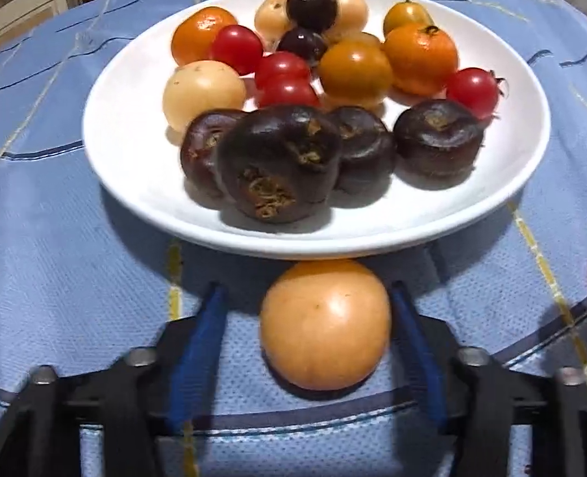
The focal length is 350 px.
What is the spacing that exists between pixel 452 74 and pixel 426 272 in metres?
0.11

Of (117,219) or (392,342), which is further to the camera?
(117,219)

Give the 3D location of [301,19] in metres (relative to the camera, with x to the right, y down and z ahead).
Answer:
(0.004, -0.130, 0.178)

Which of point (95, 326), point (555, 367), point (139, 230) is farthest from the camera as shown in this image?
point (139, 230)

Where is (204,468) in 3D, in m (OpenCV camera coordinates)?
(-0.031, 0.080, 0.098)

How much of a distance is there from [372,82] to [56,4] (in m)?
1.28

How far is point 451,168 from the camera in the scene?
0.13 metres

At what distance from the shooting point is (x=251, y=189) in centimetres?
11.4

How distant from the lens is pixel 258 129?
103mm

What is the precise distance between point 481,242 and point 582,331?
0.212 ft

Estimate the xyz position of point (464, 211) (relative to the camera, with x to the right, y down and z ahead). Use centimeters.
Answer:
(5.3, -0.8, 10.0)

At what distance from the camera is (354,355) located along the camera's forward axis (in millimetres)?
96

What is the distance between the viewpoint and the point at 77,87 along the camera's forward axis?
236 millimetres

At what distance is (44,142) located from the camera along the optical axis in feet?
0.66

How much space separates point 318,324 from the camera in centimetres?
9.7

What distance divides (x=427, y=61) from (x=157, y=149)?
14.7 cm

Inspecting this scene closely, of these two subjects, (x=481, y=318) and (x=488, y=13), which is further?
(x=488, y=13)

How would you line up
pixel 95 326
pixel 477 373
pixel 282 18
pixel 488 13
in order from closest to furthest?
pixel 477 373
pixel 95 326
pixel 282 18
pixel 488 13

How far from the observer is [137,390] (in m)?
0.07

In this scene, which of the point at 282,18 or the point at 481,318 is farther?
the point at 282,18

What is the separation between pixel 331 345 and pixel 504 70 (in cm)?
18.7

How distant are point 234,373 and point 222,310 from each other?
0.075ft

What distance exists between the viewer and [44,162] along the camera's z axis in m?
0.19
